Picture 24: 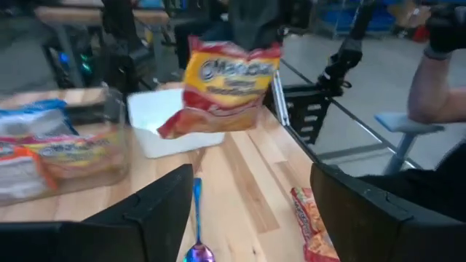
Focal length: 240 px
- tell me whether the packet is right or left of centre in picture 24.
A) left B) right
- A) left
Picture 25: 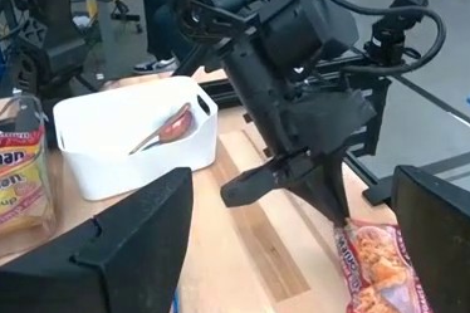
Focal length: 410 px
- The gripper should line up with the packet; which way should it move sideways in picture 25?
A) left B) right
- B) right
